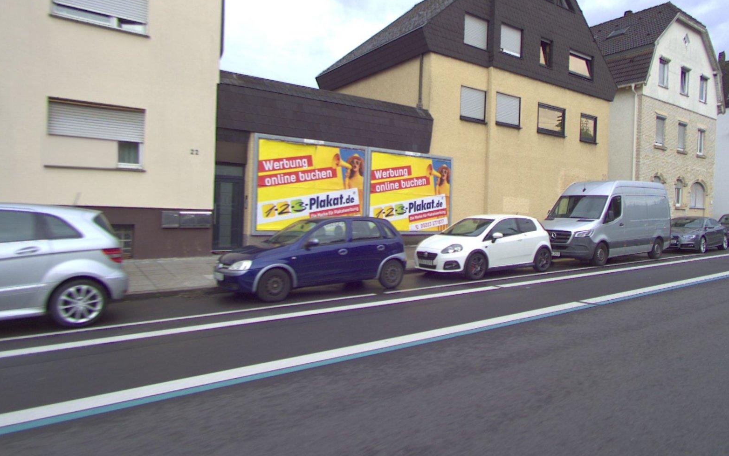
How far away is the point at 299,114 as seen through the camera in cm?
1383

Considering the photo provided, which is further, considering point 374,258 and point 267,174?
point 267,174

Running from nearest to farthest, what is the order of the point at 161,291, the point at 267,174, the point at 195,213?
1. the point at 161,291
2. the point at 195,213
3. the point at 267,174

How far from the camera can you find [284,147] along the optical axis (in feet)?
45.1

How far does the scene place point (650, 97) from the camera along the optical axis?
964 inches

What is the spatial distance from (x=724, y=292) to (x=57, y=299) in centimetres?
1090

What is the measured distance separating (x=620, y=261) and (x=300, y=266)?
10405 millimetres

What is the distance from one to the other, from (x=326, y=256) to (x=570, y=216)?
863 cm

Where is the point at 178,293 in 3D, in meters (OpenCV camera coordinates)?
(-3.39, 1.14, 8.69)

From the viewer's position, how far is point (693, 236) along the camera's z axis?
17.0 m

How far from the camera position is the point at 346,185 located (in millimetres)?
14930

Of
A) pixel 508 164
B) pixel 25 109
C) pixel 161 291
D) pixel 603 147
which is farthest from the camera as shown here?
pixel 603 147

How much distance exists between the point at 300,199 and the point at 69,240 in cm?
814

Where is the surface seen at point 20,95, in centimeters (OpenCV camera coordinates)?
(-738, -276, 1024)

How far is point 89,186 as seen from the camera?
433 inches

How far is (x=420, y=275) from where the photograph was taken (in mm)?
11013

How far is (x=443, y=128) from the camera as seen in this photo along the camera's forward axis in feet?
55.9

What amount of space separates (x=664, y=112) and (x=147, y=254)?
1066 inches

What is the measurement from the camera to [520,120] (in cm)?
1895

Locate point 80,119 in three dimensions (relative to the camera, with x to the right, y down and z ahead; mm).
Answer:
(-6547, -2427, 10966)

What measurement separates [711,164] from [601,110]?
1323 cm

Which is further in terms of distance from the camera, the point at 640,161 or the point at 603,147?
the point at 640,161

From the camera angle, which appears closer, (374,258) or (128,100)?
(374,258)
